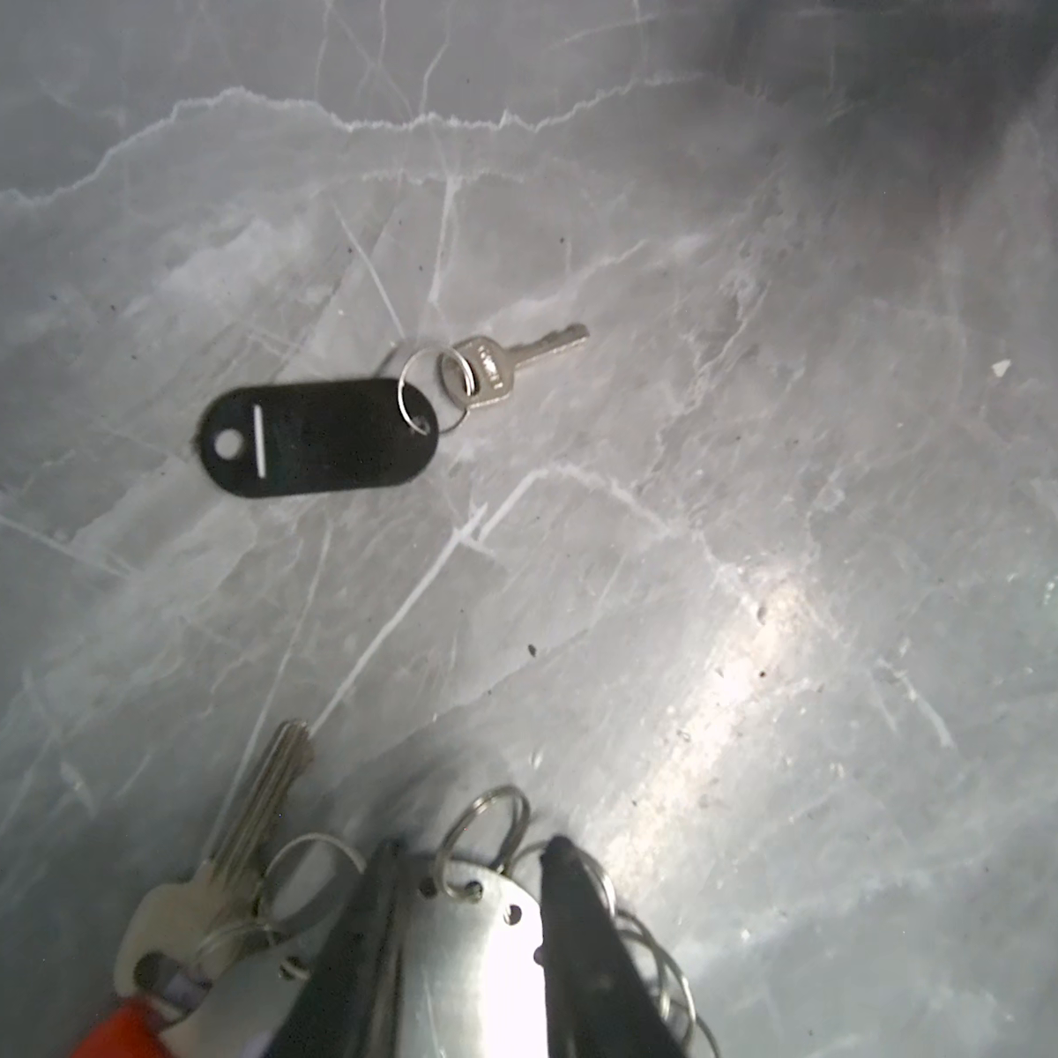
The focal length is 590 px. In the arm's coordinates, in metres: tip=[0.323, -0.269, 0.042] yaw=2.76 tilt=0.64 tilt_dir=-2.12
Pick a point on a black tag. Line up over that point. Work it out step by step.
Black tag: at (321, 448)
Going straight down, the gripper lands at: (455, 822)
Gap right in the image ≈ -0.029 m
Gap up in the image ≈ 0.071 m
Image right, in the arm's axes = (cos(yaw), sin(yaw)) = (cos(2.76), sin(2.76)) = (-0.928, 0.372)
Image up, in the arm's axes = (-sin(yaw), cos(yaw)) = (-0.372, -0.928)
Move = gap right × image right + gap up × image up = -0.029 × (-0.928, 0.372) + 0.071 × (-0.372, -0.928) = (0.001, -0.077) m
New position = tip + move = (0.323, -0.269) + (0.001, -0.077) = (0.324, -0.346) m
Distance to move = √(0.001² + (-0.077)²) = 0.077 m
Lined up before moving (within 0.02 m)? 0.077 ≥ 0.02, so no
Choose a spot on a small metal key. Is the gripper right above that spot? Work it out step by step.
Small metal key: at (513, 362)
Going straight down, the gripper lands at: (455, 822)
Gap right in the image ≈ 0.013 m
Gap up in the image ≈ 0.092 m
Image right, in the arm's axes = (cos(yaw), sin(yaw)) = (cos(2.76), sin(2.76)) = (-0.928, 0.372)
Image up, in the arm's axes = (-sin(yaw), cos(yaw)) = (-0.372, -0.928)
Move = gap right × image right + gap up × image up = 0.013 × (-0.928, 0.372) + 0.092 × (-0.372, -0.928) = (-0.046, -0.081) m
New position = tip + move = (0.323, -0.269) + (-0.046, -0.081) = (0.277, -0.350) m
Distance to move = √((-0.046)² + (-0.081)²) = 0.093 m
Lined up (within 0.02 m)? 0.093 ≥ 0.02, so no
